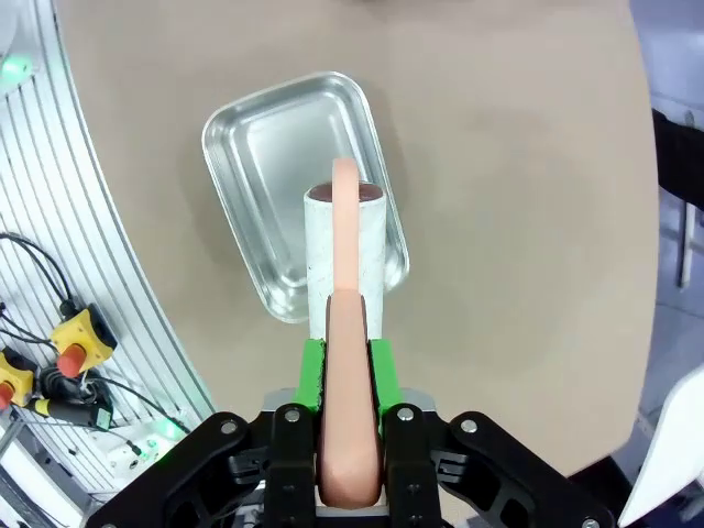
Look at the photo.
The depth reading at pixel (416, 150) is 352 millimetres.
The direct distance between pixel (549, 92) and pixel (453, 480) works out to 382 millimetres.
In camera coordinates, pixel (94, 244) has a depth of 486 millimetres.
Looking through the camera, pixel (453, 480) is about 99 millimetres away.
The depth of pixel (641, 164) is 380 millimetres.
